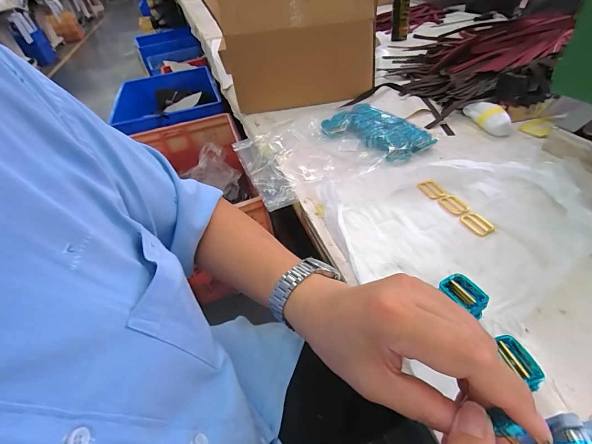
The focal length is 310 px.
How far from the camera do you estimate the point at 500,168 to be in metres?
0.515

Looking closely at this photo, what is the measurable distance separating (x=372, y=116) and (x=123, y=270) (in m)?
0.618

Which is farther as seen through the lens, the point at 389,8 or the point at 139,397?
the point at 389,8

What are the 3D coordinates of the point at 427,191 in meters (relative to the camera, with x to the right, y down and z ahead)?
(0.228, -0.053, 0.518)

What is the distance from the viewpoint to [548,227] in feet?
1.316

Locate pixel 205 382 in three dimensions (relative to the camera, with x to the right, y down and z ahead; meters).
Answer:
(-0.071, 0.129, 0.259)

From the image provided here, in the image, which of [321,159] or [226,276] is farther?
[321,159]

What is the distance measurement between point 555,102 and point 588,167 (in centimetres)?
19.6

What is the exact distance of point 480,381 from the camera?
158 millimetres

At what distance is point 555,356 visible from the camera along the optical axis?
305mm

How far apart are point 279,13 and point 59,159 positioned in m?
0.696

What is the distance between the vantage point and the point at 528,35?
0.772 meters

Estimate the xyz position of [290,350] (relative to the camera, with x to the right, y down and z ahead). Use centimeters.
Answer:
(-0.5, 18.9, 46.7)

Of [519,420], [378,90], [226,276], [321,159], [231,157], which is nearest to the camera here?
[519,420]

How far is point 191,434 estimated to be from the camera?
0.752 ft

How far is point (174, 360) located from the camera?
0.229 m

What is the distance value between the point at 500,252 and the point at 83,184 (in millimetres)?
455

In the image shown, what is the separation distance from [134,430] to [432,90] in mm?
919

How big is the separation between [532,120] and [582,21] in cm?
36.2

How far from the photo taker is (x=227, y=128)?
1751mm

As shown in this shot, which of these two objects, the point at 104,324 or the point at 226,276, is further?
the point at 226,276

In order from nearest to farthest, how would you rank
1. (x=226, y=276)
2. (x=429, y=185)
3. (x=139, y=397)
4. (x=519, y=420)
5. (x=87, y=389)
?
(x=519, y=420), (x=87, y=389), (x=139, y=397), (x=226, y=276), (x=429, y=185)

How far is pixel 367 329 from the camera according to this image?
0.616 feet
